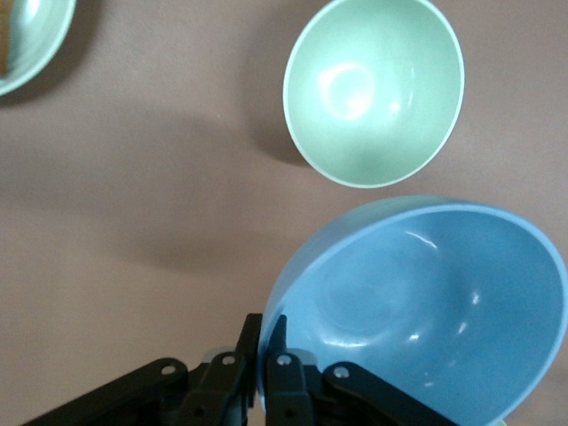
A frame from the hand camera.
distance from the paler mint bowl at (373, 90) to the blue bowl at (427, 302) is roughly 7.3 in
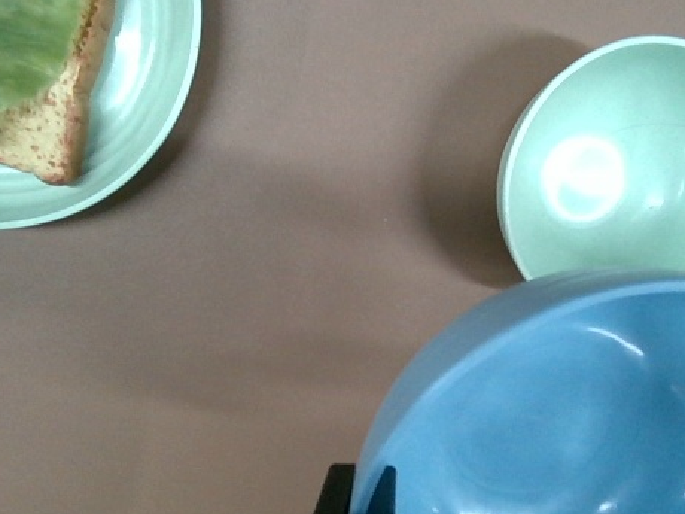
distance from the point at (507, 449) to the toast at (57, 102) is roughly 9.2 in
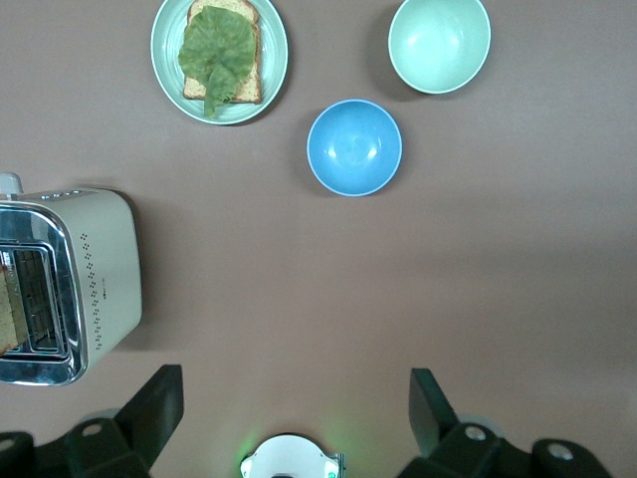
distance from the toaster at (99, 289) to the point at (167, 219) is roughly 6.3 in
